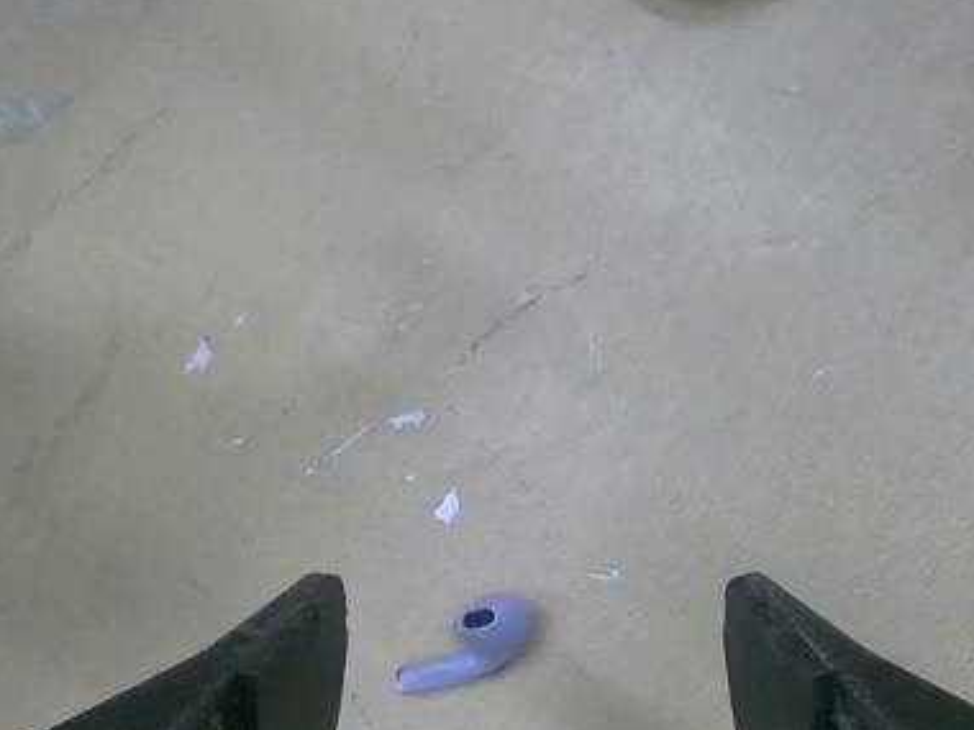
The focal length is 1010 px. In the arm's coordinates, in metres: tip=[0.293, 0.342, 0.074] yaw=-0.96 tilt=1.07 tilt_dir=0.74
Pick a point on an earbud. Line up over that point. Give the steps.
Earbud: pixel (493, 628)
Where the gripper would land: (606, 611)
Error right in the image ≈ -0.019 m
Error up in the image ≈ -0.003 m
Image right, in the arm's axes = (cos(yaw), sin(yaw)) = (cos(-0.96), sin(-0.96)) = (0.574, -0.819)
Image up, in the arm's axes = (-sin(yaw), cos(yaw)) = (0.819, 0.574)
Move = error right × image right + error up × image up = -0.019 × (0.574, -0.819) + (-0.003) × (0.819, 0.574) = (-0.013, 0.014) m
New position = tip + move = (0.293, 0.342) + (-0.013, 0.014) = (0.280, 0.356) m
Length of the move = √((-0.013)² + 0.014²) = 0.019 m
Lined up already (within 0.02 m)? 0.019 < 0.02, so yes
